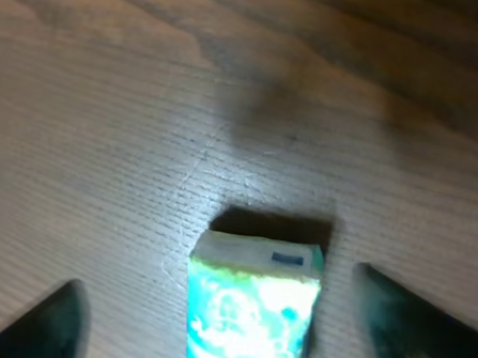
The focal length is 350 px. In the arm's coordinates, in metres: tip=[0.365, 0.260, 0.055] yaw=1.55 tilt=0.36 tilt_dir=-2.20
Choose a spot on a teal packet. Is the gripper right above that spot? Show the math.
Teal packet: pixel (253, 274)
Going straight down, the gripper lands at: (252, 222)
Offset right in the image ~ 0.006 m
Offset up in the image ~ -0.009 m
Image right, in the arm's axes = (cos(yaw), sin(yaw)) = (cos(1.55), sin(1.55)) = (0.021, 1.000)
Image up, in the arm's axes = (-sin(yaw), cos(yaw)) = (-1.000, 0.021)
Move = offset right * image right + offset up * image up = 0.006 * (0.021, 1.000) + (-0.009) * (-1.000, 0.021) = (0.009, 0.006) m
New position = tip + move = (0.365, 0.260) + (0.009, 0.006) = (0.374, 0.266) m
Distance to move = sqrt(0.009**2 + 0.006**2) = 0.011 m
Lined up (within 0.02 m)? 0.011 < 0.02, so yes
